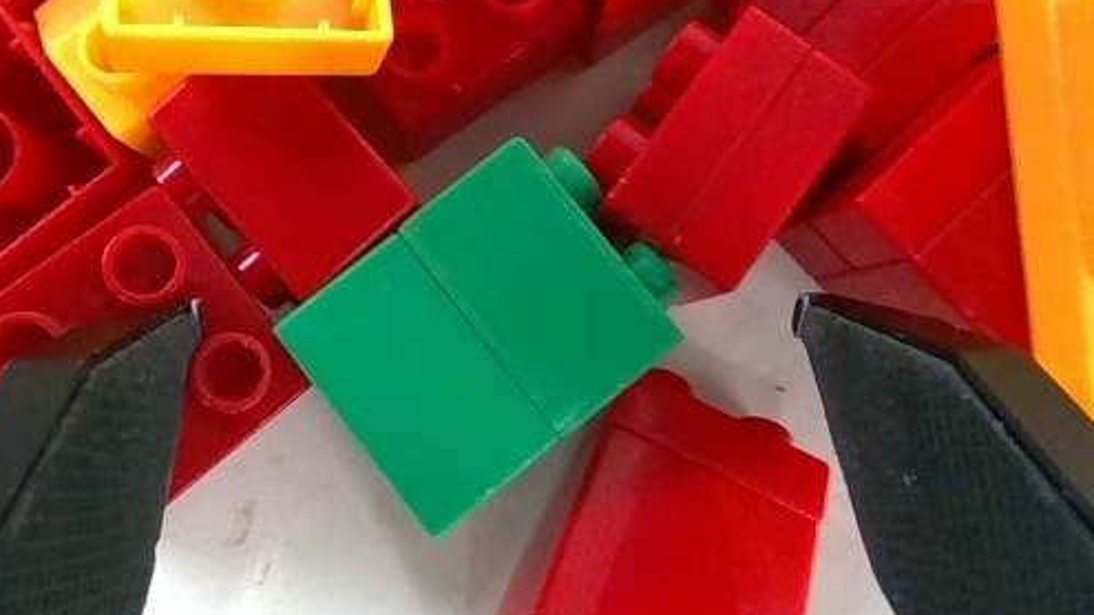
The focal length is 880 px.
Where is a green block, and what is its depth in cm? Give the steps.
Pixel: (383, 344)
Edges: (335, 279), (496, 487)
Span in pixels = √((496 − 335)² + (487 − 279)²) = 263 px
Physical span ≈ 3.0 cm
Depth = focal length × physical span ÷ span in pixels = 880 × 3.0 ÷ 263 = 10.0 cm
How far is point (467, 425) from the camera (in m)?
0.099
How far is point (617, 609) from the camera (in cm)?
10.0
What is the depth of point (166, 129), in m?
0.105
